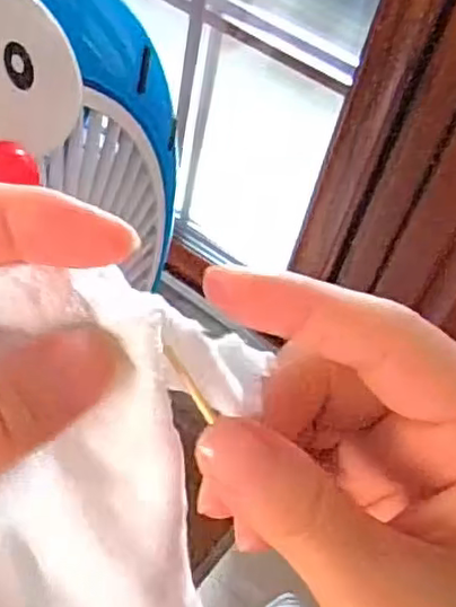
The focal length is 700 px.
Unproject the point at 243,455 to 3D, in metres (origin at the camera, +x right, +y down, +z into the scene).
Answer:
(0.003, 0.034, 0.155)

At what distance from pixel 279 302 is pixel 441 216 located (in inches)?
33.48

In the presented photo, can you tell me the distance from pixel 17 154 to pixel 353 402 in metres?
0.13

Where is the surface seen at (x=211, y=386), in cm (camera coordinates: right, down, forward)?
(-0.4, 2.0, 16.6)

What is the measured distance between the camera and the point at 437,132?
925 millimetres

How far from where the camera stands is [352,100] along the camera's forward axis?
103.6 centimetres

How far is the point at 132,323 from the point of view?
149 mm

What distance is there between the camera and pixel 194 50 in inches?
46.39

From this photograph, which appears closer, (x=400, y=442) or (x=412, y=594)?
(x=412, y=594)

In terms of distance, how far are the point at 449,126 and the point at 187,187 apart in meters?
0.62

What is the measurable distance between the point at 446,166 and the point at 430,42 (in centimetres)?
15.4

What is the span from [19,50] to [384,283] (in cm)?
87.5

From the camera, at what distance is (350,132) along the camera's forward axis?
1065mm

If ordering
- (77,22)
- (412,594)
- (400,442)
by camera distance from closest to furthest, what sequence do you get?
1. (412,594)
2. (400,442)
3. (77,22)

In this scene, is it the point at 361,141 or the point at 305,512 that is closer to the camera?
the point at 305,512

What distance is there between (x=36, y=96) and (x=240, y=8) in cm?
97.2

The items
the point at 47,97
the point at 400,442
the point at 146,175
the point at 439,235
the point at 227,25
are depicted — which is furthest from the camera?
the point at 227,25

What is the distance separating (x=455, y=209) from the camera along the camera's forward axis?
943mm

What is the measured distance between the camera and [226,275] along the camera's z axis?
160 mm

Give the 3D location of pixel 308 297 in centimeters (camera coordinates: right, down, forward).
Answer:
(1.8, -0.1, 16.0)

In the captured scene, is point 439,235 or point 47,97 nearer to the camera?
point 47,97

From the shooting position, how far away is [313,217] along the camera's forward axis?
3.948 ft

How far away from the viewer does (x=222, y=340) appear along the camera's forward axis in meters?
0.18
